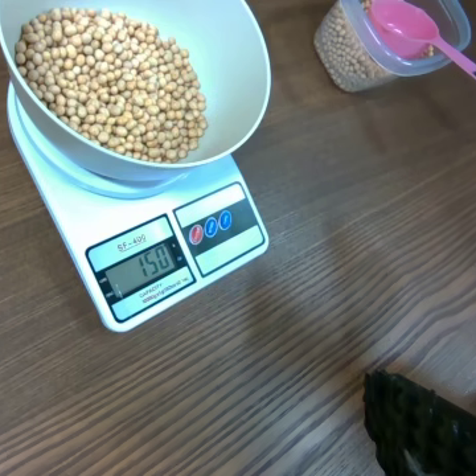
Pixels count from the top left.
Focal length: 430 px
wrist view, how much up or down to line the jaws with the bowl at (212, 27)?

Up 7.4 cm

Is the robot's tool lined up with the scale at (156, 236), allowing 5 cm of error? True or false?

False

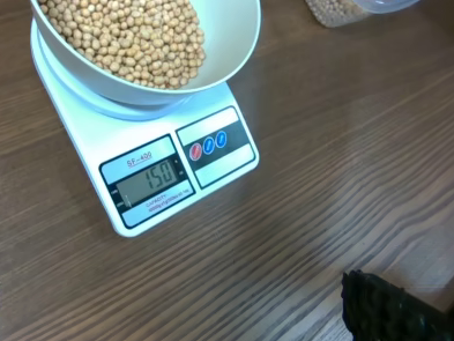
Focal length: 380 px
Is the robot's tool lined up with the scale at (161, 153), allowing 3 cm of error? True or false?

False

